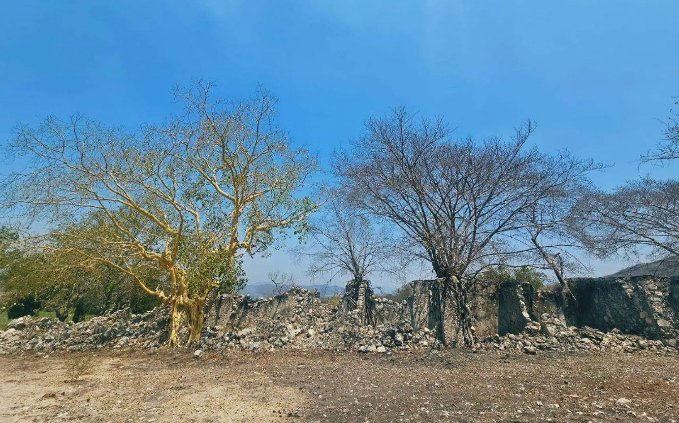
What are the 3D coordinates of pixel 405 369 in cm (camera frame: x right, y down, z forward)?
(127, 304, 658)

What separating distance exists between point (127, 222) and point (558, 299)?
44.1 ft

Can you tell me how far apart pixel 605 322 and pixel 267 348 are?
9.41 meters

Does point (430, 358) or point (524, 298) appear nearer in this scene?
point (430, 358)

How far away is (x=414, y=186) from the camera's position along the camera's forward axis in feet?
31.7

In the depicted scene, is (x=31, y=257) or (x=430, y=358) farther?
(x=31, y=257)

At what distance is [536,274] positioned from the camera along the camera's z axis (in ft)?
38.7

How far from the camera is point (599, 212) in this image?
11.0 meters

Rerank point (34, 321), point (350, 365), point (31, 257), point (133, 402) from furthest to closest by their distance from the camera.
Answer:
point (34, 321) > point (31, 257) > point (350, 365) > point (133, 402)

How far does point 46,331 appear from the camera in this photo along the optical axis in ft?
37.6

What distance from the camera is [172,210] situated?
10781 millimetres

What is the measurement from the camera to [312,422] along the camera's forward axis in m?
3.95

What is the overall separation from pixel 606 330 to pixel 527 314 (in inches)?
86.9

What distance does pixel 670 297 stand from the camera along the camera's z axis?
8844mm

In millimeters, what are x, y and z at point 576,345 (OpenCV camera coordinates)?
(5539, 3135, 8047)

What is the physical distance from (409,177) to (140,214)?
28.4ft

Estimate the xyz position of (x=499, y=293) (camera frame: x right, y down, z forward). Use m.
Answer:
(4.72, 2.43, 10.16)

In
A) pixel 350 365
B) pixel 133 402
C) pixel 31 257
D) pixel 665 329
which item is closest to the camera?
pixel 133 402

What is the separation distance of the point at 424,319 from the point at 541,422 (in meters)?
6.27

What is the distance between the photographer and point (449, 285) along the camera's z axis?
30.3 feet

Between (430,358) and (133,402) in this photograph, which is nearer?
(133,402)

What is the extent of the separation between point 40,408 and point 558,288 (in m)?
12.1

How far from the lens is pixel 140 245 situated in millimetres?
9898
